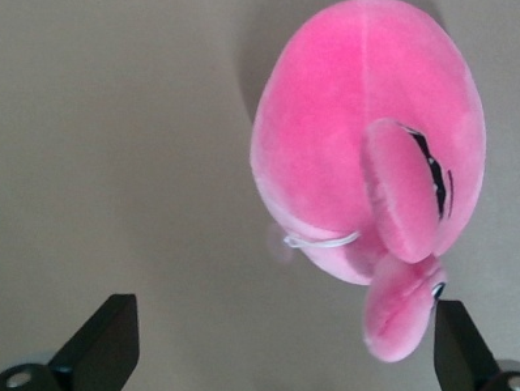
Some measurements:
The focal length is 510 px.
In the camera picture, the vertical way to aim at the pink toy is up.
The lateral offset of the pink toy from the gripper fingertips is 3.3 centimetres to the right.
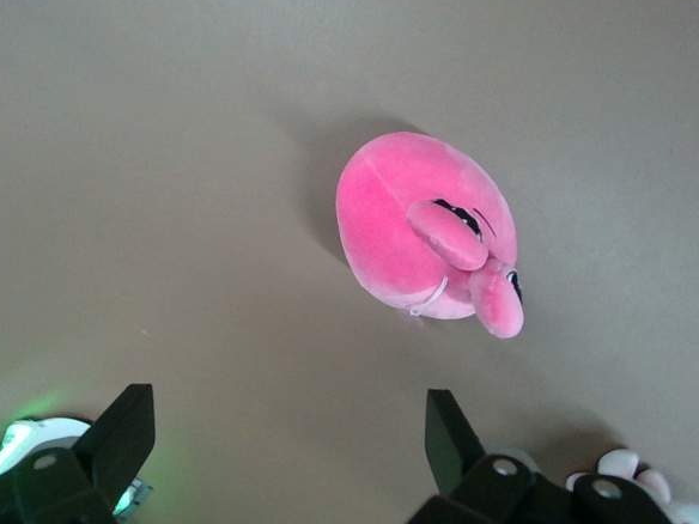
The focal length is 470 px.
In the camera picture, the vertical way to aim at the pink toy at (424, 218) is up.
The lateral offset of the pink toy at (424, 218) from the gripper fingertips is 8.4 centimetres to the right.
